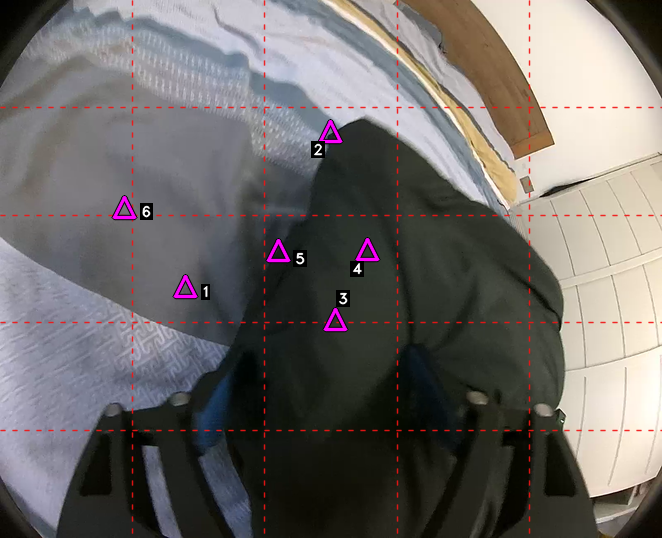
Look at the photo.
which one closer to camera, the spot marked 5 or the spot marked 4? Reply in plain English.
The spot marked 4 is in front.
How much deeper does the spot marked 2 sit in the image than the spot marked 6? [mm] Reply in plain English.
About 127 mm further away.
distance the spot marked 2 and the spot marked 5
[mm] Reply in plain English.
Roughly 156 mm in a straight line.
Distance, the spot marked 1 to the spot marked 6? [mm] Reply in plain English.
That's roughly 56 mm.
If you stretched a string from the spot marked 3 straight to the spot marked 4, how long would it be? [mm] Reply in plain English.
The distance is about 36 mm.
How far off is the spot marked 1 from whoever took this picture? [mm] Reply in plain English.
That's 118 mm.
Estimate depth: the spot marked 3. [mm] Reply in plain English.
The camera is 107 mm from the spot marked 3.
